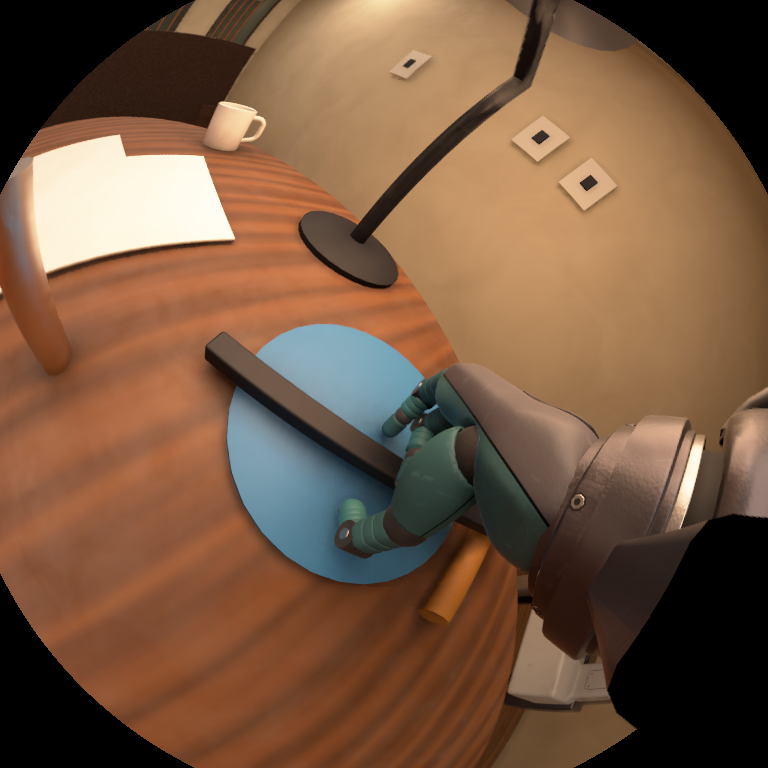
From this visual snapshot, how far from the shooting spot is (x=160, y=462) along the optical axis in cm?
9.5

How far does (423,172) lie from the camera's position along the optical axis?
8.82 inches

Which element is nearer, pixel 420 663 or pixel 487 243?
pixel 420 663

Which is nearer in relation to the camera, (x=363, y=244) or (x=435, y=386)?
(x=435, y=386)

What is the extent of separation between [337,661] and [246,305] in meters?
0.259

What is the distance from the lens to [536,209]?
32.20 inches

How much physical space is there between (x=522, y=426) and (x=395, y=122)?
1.715 metres

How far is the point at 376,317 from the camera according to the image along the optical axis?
277 millimetres

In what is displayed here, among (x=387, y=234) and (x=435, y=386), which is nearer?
(x=435, y=386)

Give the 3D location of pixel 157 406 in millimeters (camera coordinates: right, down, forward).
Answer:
(-128, 13, 106)

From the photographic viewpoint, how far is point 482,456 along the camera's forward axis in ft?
0.222

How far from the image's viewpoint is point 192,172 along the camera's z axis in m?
0.181

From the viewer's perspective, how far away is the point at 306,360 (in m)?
0.180

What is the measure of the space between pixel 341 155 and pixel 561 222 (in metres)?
1.340

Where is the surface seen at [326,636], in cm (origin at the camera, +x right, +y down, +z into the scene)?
(-3.4, 15.0, 9.8)

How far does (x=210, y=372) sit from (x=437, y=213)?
1.314m

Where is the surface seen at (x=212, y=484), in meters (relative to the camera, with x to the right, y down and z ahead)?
(-0.092, 0.054, 0.110)

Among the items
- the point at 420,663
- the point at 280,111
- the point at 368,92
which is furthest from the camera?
the point at 280,111

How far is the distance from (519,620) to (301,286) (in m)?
2.330

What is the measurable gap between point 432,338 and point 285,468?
0.260 m

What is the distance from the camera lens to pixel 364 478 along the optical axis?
0.539 ft

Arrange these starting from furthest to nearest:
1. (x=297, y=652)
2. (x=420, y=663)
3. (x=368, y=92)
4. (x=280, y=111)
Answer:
(x=280, y=111) → (x=368, y=92) → (x=420, y=663) → (x=297, y=652)

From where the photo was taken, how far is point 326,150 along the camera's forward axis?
1.197 meters
